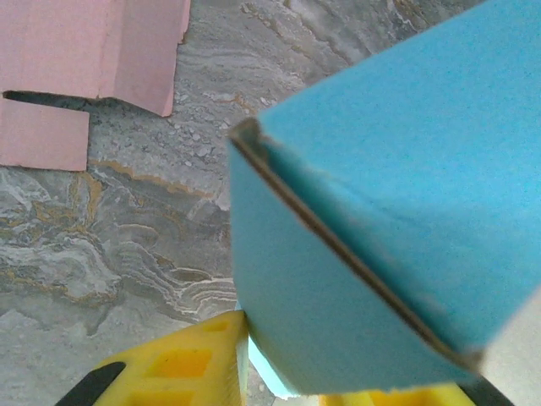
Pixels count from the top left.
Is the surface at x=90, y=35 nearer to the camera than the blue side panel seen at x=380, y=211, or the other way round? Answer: The blue side panel seen at x=380, y=211.
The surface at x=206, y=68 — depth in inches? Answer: Around 6.3 in.
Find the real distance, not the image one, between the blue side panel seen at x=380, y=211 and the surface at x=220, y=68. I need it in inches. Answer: Around 5.7 in.
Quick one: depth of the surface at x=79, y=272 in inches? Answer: Around 5.1 in.
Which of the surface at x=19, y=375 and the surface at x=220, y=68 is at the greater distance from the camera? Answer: The surface at x=220, y=68.
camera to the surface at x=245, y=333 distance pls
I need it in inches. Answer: Around 3.2 in.
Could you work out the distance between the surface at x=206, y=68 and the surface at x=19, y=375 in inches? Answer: Around 5.8 in.
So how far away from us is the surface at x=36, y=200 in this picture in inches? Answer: Around 5.1 in.
